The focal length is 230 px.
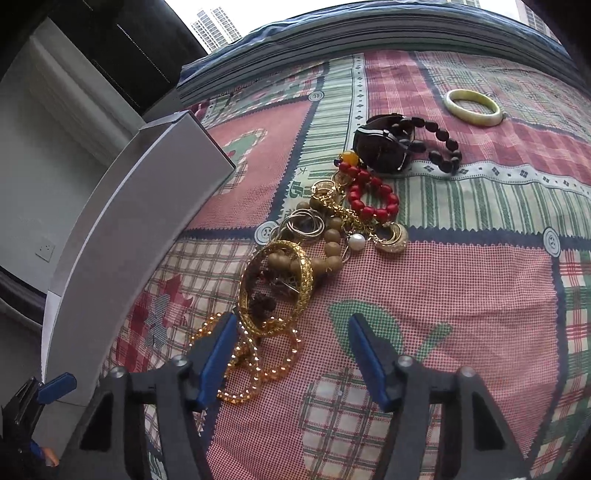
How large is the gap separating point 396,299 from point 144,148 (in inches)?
21.30

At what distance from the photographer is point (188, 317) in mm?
188

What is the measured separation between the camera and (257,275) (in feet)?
0.56

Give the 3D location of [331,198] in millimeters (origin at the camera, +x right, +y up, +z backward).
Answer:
(31, 44, -170)

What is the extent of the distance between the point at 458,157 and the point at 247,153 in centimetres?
24.8

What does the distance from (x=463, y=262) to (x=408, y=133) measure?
0.13m

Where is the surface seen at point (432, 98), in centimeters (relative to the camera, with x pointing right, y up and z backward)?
(17.6, 19.7, -19.2)

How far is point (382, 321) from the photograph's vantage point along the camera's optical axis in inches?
4.97

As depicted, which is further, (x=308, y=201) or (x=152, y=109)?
(x=152, y=109)

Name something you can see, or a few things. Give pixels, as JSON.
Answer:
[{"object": "pale jade bangle", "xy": [473, 107]}, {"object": "gold bangle", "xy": [277, 286]}, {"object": "amber bead bracelets", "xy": [248, 364]}]

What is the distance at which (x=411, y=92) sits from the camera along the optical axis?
21.1 cm

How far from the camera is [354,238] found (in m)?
0.15

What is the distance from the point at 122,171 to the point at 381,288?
21.15 inches

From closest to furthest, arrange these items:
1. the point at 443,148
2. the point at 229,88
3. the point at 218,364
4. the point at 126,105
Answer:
the point at 218,364 → the point at 443,148 → the point at 229,88 → the point at 126,105

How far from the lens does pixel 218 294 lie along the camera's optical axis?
18.6cm

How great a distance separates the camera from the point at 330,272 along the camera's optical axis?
0.14 metres

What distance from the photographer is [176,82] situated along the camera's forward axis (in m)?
0.56

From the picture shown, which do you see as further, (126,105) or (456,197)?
(126,105)
